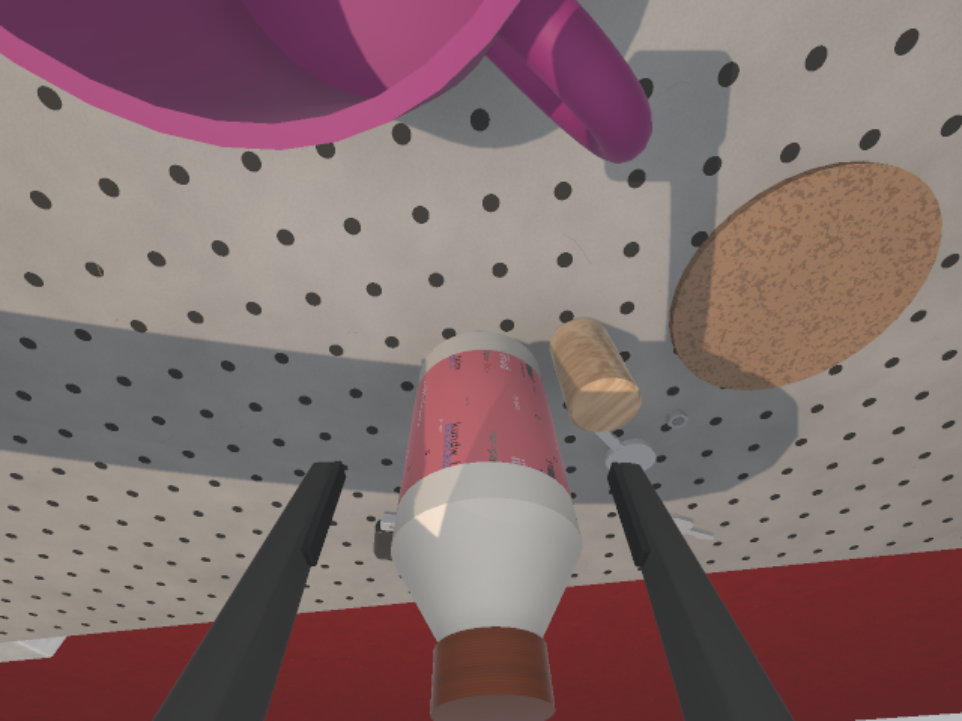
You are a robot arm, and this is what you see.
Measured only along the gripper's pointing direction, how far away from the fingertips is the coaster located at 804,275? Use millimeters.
About 72 mm.

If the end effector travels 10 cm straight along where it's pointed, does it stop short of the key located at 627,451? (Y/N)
N.

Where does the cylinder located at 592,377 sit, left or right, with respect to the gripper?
Right.

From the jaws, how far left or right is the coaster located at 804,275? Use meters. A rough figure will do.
0.14 m to the right.

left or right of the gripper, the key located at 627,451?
Right.

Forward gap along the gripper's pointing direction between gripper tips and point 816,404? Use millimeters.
About 77 mm.

